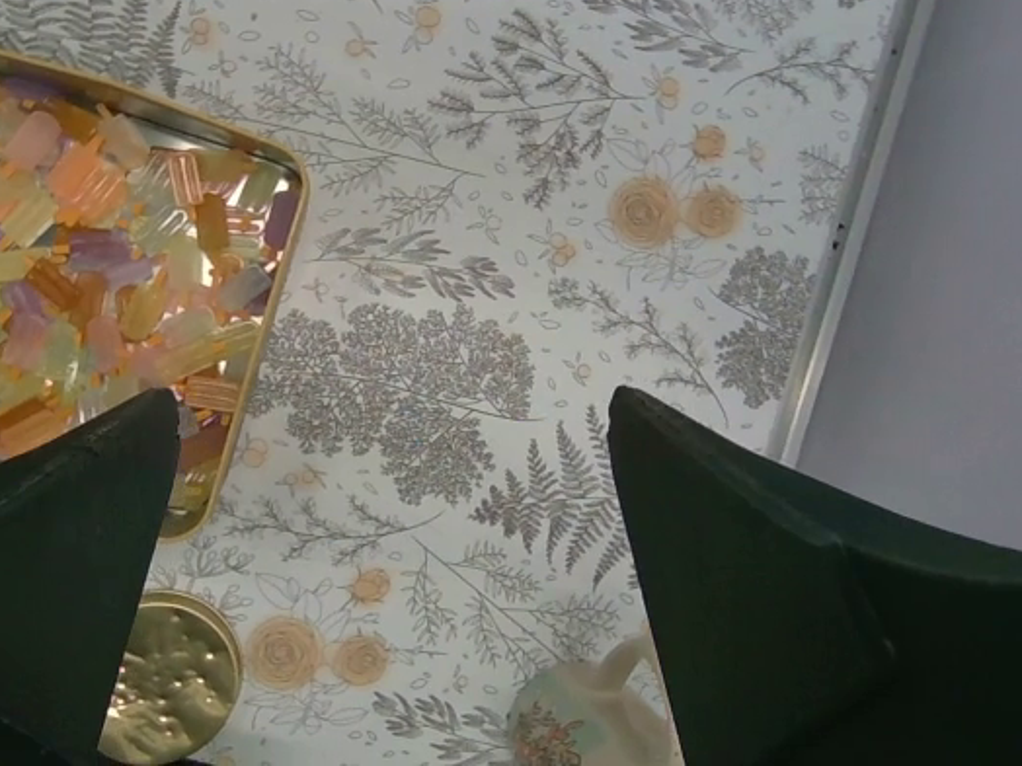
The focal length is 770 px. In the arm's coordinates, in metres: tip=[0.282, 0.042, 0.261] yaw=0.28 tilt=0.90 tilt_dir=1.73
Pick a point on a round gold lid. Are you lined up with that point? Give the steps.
Round gold lid: pixel (176, 689)
Spot straight below the gripper: (330, 351)
Error right in the image ≈ -0.078 m
Error up in the image ≈ -0.166 m
Image right, in the arm's axes = (cos(yaw), sin(yaw)) = (cos(0.28), sin(0.28)) = (0.961, 0.276)
Image up, in the arm's axes = (-sin(yaw), cos(yaw)) = (-0.276, 0.961)
Move = error right × image right + error up × image up = -0.078 × (0.961, 0.276) + (-0.166) × (-0.276, 0.961) = (-0.029, -0.181) m
New position = tip + move = (0.282, 0.042) + (-0.029, -0.181) = (0.253, -0.139) m
Distance to move = √((-0.029)² + (-0.181)²) = 0.183 m
Lined up (within 0.02 m)? 0.183 ≥ 0.02, so no
